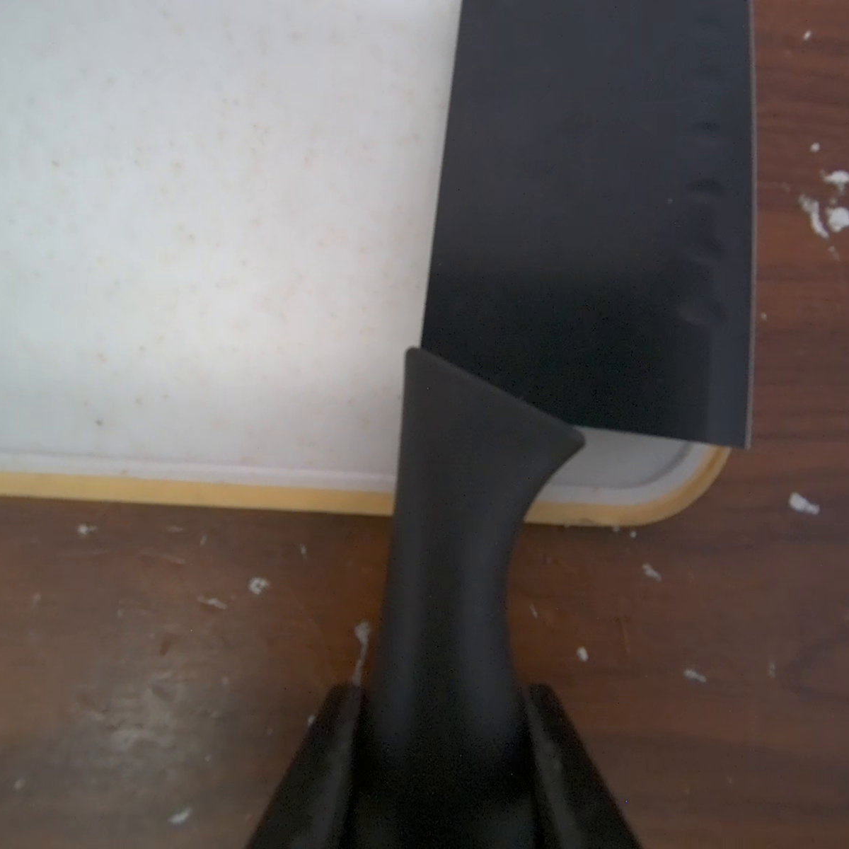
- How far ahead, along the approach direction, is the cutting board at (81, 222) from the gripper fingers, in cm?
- About 5.2 centimetres
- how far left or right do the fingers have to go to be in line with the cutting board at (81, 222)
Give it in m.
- 0.078 metres to the left
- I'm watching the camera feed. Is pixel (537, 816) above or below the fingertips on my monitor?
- Below
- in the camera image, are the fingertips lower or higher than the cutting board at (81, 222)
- Lower
